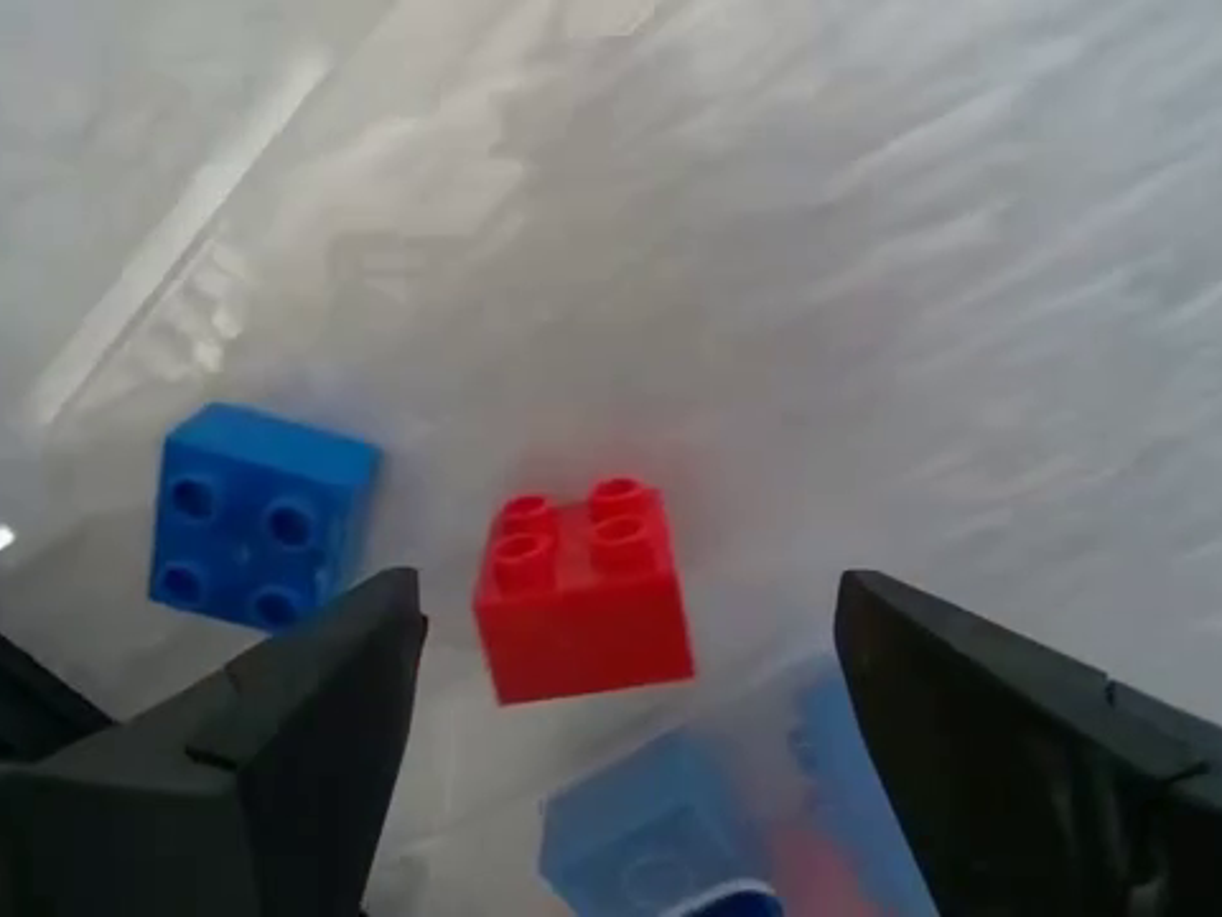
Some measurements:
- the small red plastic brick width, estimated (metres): 0.030
